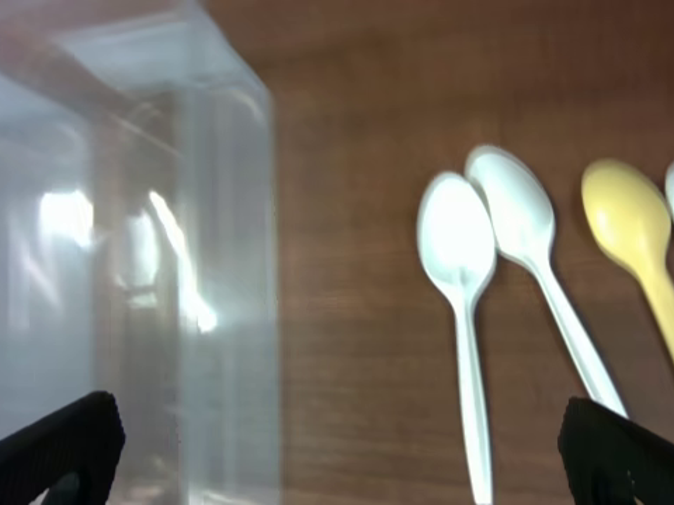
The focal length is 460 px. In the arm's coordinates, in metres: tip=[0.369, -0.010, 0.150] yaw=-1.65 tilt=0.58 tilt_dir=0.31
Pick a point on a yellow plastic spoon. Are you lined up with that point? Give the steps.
Yellow plastic spoon: at (626, 209)
Spot straight below the gripper: (411, 344)
Gap right in the picture ≈ 0.105 m
Gap up in the picture ≈ 0.068 m
Picture right, in the arm's axes = (cos(yaw), sin(yaw)) = (cos(-1.65), sin(-1.65)) = (-0.079, -0.997)
Picture up, in the arm's axes = (-sin(yaw), cos(yaw)) = (0.997, -0.079)
Move = gap right × picture right + gap up × picture up = 0.105 × (-0.079, -0.997) + 0.068 × (0.997, -0.079) = (0.060, -0.110) m
New position = tip + move = (0.369, -0.010) + (0.060, -0.110) = (0.429, -0.120) m
Length of the move = √(0.060² + (-0.110)²) = 0.125 m
Lined up (within 0.02 m)? 0.125 ≥ 0.02, so no
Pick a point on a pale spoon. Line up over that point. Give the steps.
Pale spoon: at (458, 247)
Spot straight below the gripper: (411, 344)
Gap right in the picture ≈ 0.025 m
Gap up in the picture ≈ 0.051 m
Picture right, in the arm's axes = (cos(yaw), sin(yaw)) = (cos(-1.65), sin(-1.65)) = (-0.079, -0.997)
Picture up, in the arm's axes = (-sin(yaw), cos(yaw)) = (0.997, -0.079)
Move = gap right × picture right + gap up × picture up = 0.025 × (-0.079, -0.997) + 0.051 × (0.997, -0.079) = (0.049, -0.029) m
New position = tip + move = (0.369, -0.010) + (0.049, -0.029) = (0.418, -0.039) m
Length of the move = √(0.049² + (-0.029)²) = 0.057 m
Already lined up (within 0.02 m)? 0.057 ≥ 0.02, so no
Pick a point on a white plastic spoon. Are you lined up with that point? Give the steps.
White plastic spoon: at (520, 208)
Spot straight below the gripper: (411, 344)
Gap right in the picture ≈ 0.057 m
Gap up in the picture ≈ 0.071 m
Picture right, in the arm's axes = (cos(yaw), sin(yaw)) = (cos(-1.65), sin(-1.65)) = (-0.079, -0.997)
Picture up, in the arm's axes = (-sin(yaw), cos(yaw)) = (0.997, -0.079)
Move = gap right × picture right + gap up × picture up = 0.057 × (-0.079, -0.997) + 0.071 × (0.997, -0.079) = (0.066, -0.062) m
New position = tip + move = (0.369, -0.010) + (0.066, -0.062) = (0.435, -0.072) m
Length of the move = √(0.066² + (-0.062)²) = 0.091 m
Lined up (within 0.02 m)? 0.091 ≥ 0.02, so no
